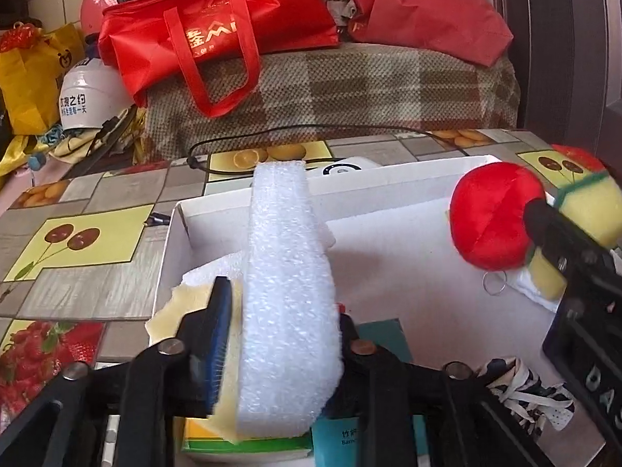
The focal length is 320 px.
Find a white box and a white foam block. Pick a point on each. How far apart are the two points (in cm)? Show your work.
White box: pixel (396, 262), depth ≈ 21.0 cm
White foam block: pixel (289, 360), depth ≈ 7.1 cm
Offset in the image plane ≈ 8.7 cm
Depth offset = 21.0 - 7.1 = 13.9 cm
Total distance = √(offset in the image plane² + depth offset²) = √(8.7² + 13.9²) = 16.4 cm
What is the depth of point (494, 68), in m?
0.42
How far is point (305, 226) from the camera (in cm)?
10.1
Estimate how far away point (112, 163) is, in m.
0.56
